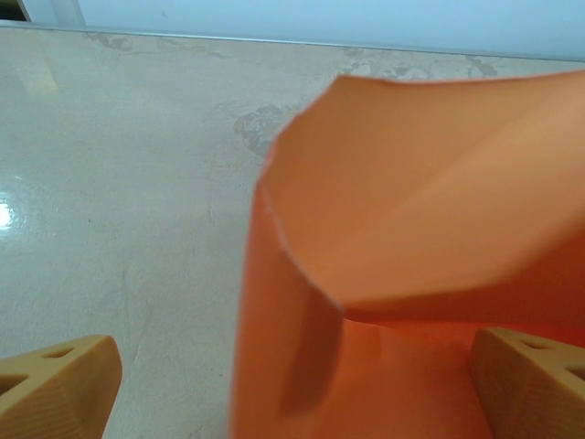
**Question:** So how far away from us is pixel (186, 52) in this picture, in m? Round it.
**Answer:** The camera is 0.39 metres from pixel (186, 52).

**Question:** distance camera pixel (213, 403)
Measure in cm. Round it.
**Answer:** 21 centimetres.

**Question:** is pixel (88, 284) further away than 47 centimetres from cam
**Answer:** no

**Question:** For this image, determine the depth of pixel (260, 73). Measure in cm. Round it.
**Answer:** Somewhere near 39 centimetres.

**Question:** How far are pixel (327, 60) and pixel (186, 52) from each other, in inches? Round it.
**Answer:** roughly 6 inches

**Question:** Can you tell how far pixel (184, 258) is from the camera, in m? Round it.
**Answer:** About 0.26 metres.

